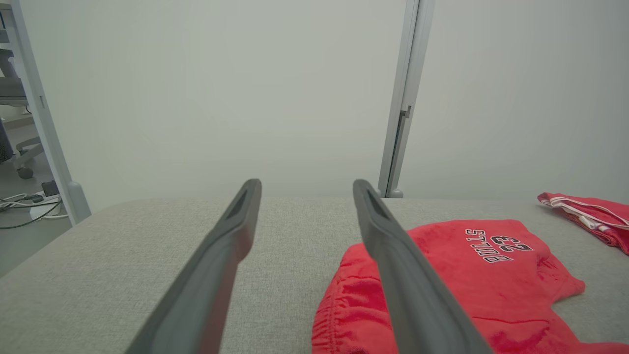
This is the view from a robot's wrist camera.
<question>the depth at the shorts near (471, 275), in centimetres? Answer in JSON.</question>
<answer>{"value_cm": 25}</answer>
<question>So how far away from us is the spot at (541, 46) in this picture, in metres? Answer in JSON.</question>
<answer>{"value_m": 0.61}</answer>
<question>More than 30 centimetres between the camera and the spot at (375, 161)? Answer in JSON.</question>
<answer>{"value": true}</answer>
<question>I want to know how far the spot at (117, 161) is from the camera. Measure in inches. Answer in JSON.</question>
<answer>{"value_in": 29}</answer>
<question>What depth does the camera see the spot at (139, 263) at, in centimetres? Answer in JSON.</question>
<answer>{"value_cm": 29}</answer>
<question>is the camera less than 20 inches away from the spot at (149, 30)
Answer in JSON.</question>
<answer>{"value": false}</answer>
